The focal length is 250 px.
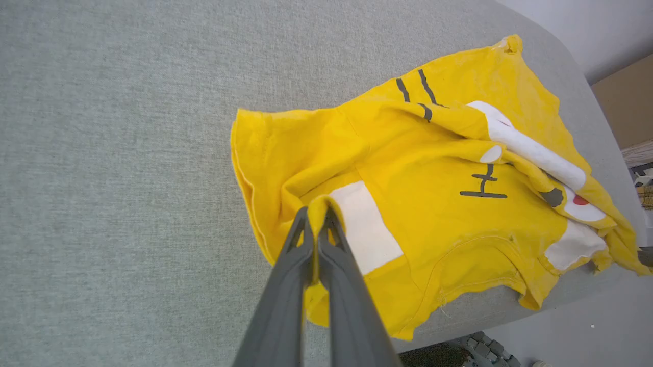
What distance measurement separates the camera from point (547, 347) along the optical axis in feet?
2.19

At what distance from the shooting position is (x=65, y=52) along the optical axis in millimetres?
133

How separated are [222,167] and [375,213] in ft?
0.35

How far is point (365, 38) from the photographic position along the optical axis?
22.0 centimetres

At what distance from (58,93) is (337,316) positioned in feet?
0.60

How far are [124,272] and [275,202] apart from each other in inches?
3.46

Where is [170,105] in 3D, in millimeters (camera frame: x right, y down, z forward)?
(-93, -53, 147)

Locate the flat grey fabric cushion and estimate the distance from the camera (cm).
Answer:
[128, 153], 13.6 cm

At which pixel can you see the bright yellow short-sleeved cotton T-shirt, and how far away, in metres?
[433, 168], 0.204 metres

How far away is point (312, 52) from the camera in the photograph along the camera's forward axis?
0.19 meters

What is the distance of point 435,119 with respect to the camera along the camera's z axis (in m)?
0.19

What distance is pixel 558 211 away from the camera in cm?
24.0

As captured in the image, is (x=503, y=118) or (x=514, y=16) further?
(x=514, y=16)

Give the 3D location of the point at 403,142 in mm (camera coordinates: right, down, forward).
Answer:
(61, -40, 192)

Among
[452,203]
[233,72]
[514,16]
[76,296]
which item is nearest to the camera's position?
[76,296]

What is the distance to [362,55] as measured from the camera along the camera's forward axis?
21.2cm

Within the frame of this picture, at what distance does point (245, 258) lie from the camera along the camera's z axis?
5.97 inches

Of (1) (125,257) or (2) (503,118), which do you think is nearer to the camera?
(1) (125,257)

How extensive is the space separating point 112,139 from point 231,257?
9.3 cm
